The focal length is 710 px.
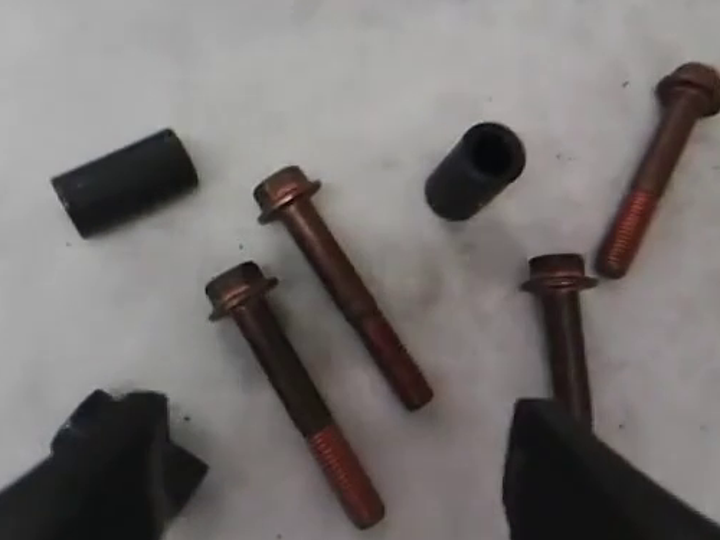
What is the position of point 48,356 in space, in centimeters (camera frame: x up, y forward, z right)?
(-2.2, 17.7, -7.8)

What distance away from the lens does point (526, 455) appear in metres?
0.111

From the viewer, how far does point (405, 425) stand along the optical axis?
0.191 m

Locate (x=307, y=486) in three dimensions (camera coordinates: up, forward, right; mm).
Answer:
(-55, 182, -13)

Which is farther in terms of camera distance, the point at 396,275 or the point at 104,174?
the point at 396,275

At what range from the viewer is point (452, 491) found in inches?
7.46

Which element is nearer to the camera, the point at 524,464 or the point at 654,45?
the point at 524,464

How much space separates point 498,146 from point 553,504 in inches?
4.14

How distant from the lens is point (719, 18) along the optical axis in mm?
246

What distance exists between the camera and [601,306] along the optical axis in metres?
0.211

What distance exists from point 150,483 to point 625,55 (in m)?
0.201

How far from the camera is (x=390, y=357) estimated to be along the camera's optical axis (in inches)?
7.39

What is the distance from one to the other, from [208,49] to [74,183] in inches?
2.35

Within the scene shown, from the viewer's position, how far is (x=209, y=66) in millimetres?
205

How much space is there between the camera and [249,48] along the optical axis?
209 millimetres

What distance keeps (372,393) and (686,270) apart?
104 millimetres

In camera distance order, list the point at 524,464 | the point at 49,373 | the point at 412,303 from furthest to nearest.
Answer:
the point at 412,303 → the point at 49,373 → the point at 524,464

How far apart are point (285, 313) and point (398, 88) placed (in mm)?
78

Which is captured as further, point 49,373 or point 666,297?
point 666,297

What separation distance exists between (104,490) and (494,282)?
13.9 cm

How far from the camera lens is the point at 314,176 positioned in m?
0.203

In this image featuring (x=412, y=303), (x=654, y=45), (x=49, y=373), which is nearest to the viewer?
(x=49, y=373)

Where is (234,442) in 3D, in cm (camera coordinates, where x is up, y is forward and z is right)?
(-4.4, 18.1, -3.2)
